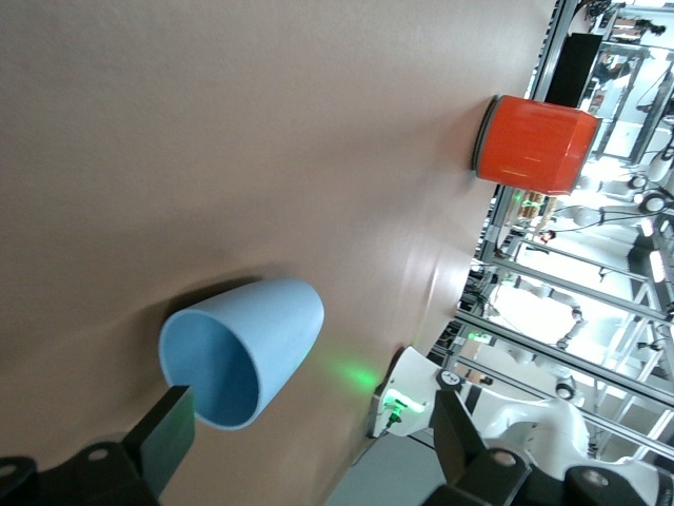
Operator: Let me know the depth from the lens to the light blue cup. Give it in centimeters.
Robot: 23.0 centimetres.
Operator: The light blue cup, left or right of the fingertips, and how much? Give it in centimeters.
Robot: Left by 3.7 centimetres.
